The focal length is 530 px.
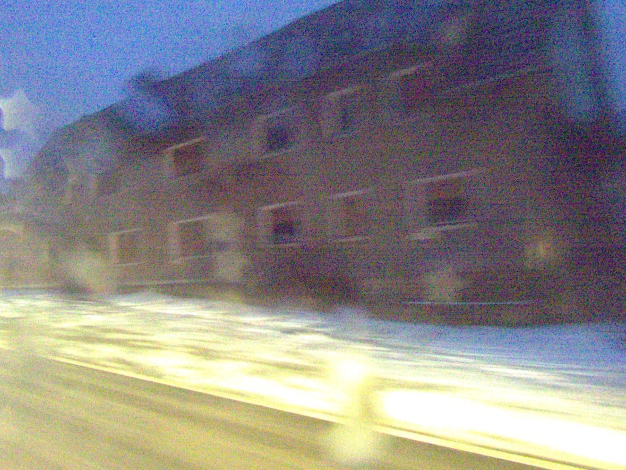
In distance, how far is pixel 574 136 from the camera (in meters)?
14.6

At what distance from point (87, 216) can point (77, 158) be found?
2.57m

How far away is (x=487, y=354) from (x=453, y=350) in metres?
0.73

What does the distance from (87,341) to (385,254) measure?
8.09 m

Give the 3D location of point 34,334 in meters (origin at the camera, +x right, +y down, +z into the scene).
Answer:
(-6.09, 2.11, 11.01)

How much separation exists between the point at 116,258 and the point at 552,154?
1723 centimetres

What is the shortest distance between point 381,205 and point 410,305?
10.4 feet

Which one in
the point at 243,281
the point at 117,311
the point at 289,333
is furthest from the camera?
the point at 243,281

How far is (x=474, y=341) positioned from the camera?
9440 millimetres

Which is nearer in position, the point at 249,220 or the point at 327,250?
the point at 327,250

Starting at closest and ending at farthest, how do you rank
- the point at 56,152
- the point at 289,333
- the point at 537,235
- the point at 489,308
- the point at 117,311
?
the point at 289,333 → the point at 489,308 → the point at 537,235 → the point at 117,311 → the point at 56,152

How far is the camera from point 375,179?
48.7 feet

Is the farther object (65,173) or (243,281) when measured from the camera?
(65,173)

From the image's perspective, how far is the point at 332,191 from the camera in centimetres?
1562

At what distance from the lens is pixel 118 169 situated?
21969 mm

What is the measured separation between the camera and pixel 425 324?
12284mm

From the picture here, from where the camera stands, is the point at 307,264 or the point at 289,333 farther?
the point at 307,264

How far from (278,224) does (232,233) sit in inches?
75.7

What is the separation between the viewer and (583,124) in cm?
1213

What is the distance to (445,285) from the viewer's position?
43.2 feet

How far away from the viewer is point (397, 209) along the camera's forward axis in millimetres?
14418

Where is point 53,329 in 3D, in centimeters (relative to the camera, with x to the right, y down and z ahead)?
(-598, 213, 1166)

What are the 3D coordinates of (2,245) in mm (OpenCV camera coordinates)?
(-17768, 566, 28766)
